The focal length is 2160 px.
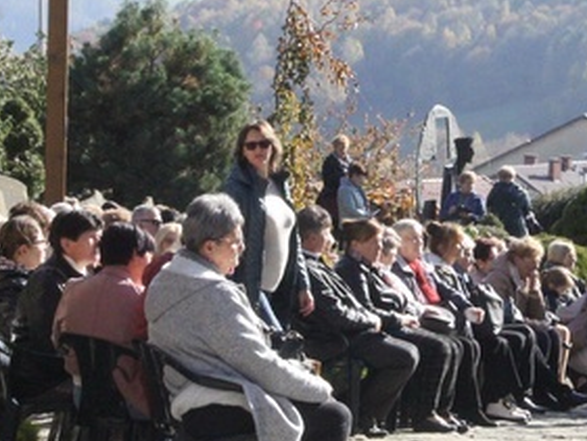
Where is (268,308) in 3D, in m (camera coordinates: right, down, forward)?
(-0.12, 0.42, 10.32)

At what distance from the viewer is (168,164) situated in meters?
37.7

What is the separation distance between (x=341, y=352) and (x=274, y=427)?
12.7 feet

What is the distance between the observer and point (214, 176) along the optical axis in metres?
38.1

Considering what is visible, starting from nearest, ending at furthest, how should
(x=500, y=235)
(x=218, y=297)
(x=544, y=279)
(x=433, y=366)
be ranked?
(x=218, y=297), (x=433, y=366), (x=544, y=279), (x=500, y=235)

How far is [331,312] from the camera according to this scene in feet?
40.8

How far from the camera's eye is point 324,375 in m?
12.9

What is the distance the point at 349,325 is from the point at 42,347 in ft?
10.0

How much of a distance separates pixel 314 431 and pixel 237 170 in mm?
1881

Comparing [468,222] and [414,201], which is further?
[414,201]

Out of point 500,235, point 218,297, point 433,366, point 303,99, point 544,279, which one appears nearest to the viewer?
point 218,297

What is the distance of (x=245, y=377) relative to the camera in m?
8.87

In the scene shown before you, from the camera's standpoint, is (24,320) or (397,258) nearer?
(24,320)

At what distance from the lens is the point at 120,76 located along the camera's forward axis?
38.1 m

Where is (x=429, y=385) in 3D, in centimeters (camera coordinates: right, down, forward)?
(86, 105, 1371)

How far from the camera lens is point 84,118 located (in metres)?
37.9

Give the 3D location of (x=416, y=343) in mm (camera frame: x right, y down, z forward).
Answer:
(773, 774, 13519)

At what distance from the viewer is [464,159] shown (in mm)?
30359

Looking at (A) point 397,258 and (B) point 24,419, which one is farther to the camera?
(A) point 397,258

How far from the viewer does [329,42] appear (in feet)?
96.7

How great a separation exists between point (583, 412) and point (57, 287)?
7122mm

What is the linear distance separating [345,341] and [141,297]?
3.44m

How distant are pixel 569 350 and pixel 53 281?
7.70 metres
